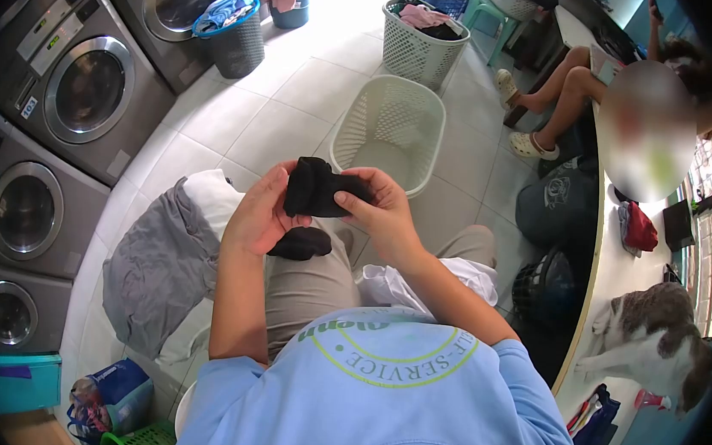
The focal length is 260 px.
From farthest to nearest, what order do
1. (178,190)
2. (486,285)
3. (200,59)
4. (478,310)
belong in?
1. (200,59)
2. (178,190)
3. (486,285)
4. (478,310)

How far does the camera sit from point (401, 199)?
32.7cm

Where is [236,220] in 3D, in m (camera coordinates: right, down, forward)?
(-0.141, -0.003, 0.286)

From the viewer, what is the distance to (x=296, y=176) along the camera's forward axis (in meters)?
0.307

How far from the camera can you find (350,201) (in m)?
0.320

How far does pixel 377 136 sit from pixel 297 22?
1.030 metres

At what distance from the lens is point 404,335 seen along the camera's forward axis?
0.276 metres

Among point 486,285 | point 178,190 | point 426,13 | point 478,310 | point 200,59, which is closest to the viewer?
point 478,310

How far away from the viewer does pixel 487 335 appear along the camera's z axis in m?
0.314

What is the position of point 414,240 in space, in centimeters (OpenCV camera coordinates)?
(7.1, 2.2, 31.3)

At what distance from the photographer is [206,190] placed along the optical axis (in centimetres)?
60.5

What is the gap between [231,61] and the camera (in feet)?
3.491

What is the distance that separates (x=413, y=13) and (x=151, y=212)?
51.33 inches

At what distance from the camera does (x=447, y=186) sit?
1191 millimetres

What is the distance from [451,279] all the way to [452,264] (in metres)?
0.218

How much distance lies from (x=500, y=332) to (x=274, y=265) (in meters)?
0.433

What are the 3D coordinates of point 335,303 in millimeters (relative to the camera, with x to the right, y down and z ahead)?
(-37, 154, 483)

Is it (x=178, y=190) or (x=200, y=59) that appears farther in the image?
(x=200, y=59)

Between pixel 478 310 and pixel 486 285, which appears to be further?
pixel 486 285

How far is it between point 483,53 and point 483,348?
6.429ft

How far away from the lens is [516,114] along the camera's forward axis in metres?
1.169

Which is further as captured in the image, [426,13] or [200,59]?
[200,59]

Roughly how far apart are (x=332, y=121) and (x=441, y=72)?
0.607 m
